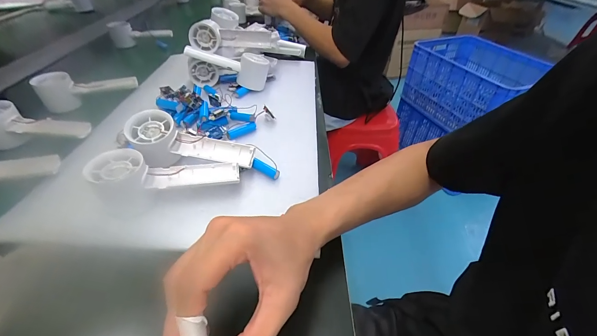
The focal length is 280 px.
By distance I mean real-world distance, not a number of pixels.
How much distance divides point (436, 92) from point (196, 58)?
134.8 centimetres

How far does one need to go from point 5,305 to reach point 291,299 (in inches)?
12.57

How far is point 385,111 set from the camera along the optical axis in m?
1.093

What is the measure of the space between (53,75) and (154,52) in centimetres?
32.6

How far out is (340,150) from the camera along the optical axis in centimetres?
111.0

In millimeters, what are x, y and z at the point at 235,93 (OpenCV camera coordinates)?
(-123, -146, 544)

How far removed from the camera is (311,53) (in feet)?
2.700

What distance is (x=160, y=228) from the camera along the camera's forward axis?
327 millimetres

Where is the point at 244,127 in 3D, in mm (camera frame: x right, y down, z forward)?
(-87, -66, 449)

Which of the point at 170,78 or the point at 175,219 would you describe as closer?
the point at 175,219

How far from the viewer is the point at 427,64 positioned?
1.495m

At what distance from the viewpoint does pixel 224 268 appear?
169 mm

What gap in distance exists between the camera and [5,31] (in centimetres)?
109.2

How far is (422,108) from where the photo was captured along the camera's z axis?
1.546 metres

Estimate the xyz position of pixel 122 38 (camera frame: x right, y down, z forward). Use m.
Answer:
(-0.475, -0.350, 0.752)

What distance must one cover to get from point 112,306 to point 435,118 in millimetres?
1550

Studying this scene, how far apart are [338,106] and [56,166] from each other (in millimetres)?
834

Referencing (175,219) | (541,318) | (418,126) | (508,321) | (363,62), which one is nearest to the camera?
(541,318)

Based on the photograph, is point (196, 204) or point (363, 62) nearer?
point (196, 204)

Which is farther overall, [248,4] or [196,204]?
[248,4]

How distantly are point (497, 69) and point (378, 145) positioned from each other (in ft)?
3.539

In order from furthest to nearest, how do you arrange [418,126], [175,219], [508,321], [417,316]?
[418,126] > [417,316] > [175,219] > [508,321]

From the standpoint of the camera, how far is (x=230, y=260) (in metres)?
0.172
